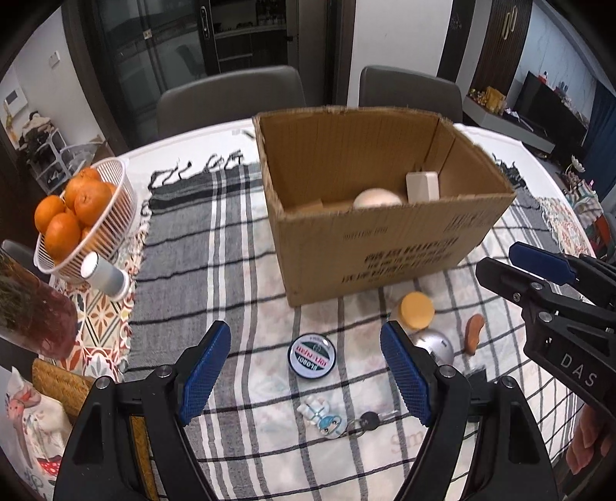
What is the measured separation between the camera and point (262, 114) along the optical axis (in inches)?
7.74

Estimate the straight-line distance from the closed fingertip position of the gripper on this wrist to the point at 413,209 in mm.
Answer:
100

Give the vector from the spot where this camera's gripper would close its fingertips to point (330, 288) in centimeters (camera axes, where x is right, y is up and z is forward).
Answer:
(2.5, 0.9, 10.0)

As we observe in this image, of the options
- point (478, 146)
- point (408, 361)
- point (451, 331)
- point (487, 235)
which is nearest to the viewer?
point (408, 361)

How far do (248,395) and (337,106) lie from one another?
58.72 inches

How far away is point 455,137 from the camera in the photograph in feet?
0.705

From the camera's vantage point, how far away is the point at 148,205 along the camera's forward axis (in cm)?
34.0

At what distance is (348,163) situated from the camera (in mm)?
274

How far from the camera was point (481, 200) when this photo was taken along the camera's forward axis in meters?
0.145

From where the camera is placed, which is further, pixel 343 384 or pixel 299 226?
pixel 343 384

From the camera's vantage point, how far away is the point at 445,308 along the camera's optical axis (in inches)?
10.21

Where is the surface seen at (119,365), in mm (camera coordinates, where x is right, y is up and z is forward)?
(-246, -136, 219)

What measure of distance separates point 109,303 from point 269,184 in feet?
1.030

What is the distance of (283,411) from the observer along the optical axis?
209mm

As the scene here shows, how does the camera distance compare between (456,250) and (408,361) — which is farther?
(456,250)

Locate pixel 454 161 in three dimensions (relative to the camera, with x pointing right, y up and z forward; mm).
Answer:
(186, 125, 233)

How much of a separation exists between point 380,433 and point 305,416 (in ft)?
0.281

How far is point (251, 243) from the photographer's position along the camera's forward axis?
30.4 cm

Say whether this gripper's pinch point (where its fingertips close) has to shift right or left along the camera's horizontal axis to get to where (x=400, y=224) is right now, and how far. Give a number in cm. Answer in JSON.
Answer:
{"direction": "right", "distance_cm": 6.6}

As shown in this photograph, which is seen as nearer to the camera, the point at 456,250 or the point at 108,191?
the point at 456,250

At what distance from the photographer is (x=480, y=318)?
239mm

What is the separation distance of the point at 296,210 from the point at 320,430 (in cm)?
26.5

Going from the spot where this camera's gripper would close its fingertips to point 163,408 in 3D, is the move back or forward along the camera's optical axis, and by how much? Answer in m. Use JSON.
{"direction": "back", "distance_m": 0.077}

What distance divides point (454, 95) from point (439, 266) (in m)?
0.659

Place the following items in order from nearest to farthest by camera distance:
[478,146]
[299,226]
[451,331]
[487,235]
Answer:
1. [299,226]
2. [478,146]
3. [451,331]
4. [487,235]

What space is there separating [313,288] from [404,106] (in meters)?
0.616

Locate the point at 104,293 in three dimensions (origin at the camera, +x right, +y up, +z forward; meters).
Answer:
(-0.285, -0.045, 0.245)
